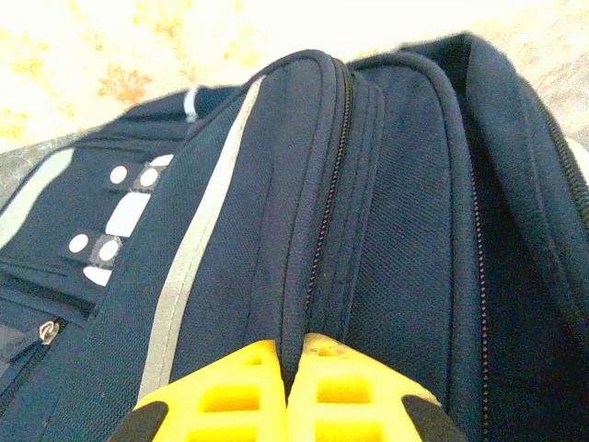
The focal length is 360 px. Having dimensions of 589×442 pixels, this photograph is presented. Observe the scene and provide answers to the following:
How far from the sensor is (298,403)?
6.1 centimetres

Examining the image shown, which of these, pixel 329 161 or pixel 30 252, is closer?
pixel 329 161

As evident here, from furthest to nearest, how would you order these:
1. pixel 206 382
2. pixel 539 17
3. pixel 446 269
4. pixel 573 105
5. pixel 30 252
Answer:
pixel 539 17, pixel 573 105, pixel 30 252, pixel 446 269, pixel 206 382

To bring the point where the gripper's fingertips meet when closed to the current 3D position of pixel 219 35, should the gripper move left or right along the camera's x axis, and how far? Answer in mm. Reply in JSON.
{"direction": "left", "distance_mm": 74}

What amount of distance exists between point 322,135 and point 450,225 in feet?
0.148

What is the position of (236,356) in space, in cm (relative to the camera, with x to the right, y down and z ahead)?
(-1.2, 3.0, 7.9)

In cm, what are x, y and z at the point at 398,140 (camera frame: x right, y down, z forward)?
(3.8, -2.8, 12.6)

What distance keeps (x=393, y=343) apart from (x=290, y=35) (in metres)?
0.380

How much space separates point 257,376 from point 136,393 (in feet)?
0.249

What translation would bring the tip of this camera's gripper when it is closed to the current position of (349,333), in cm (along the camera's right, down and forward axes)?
(1.5, -0.4, 0.7)

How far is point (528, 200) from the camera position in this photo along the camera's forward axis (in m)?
0.099

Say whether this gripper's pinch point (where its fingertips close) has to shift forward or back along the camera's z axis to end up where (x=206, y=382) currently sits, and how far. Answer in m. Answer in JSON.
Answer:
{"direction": "back", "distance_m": 0.024}

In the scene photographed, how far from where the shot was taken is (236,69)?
1.352 ft

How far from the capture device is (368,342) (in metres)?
0.098

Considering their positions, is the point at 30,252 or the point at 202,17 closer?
the point at 30,252

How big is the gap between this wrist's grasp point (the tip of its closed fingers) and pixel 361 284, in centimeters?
2.9

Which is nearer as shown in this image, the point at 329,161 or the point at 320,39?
the point at 329,161

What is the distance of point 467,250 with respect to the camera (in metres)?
0.099

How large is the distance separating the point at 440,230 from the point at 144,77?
38.6cm

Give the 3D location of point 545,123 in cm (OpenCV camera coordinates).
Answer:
(7.2, -2.8, 10.2)

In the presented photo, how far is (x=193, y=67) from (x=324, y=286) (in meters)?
0.373

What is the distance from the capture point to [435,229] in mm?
105

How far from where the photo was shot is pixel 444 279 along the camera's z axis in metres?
0.098

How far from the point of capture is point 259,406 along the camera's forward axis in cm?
6.2

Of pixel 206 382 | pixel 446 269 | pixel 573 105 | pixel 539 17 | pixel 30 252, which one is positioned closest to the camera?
pixel 206 382

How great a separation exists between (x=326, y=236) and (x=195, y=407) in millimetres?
54

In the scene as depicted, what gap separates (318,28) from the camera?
0.394 m
